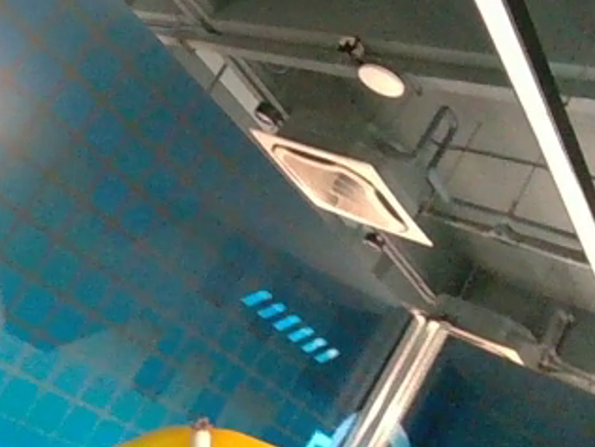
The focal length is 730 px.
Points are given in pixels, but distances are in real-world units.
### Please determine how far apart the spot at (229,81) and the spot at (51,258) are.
3.96 m

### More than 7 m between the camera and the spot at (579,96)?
No

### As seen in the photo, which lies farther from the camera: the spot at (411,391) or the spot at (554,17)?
The spot at (554,17)

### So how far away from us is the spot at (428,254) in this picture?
5.41 m

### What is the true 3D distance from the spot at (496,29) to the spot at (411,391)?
1.46 m

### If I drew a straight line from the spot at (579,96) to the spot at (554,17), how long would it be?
0.36 m

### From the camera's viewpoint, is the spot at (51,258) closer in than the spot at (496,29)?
Yes

